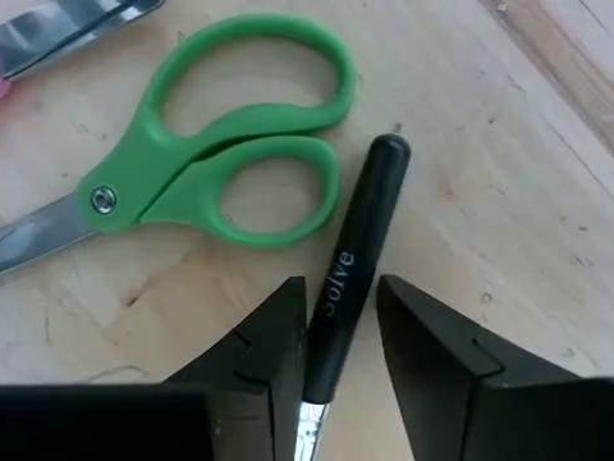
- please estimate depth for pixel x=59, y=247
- 0.111 m.
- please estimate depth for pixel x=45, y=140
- 0.111 m.
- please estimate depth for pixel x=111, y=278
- 0.115 m.
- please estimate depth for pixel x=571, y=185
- 0.099 m.
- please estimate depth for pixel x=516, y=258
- 0.103 m.
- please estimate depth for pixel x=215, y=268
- 0.111 m.
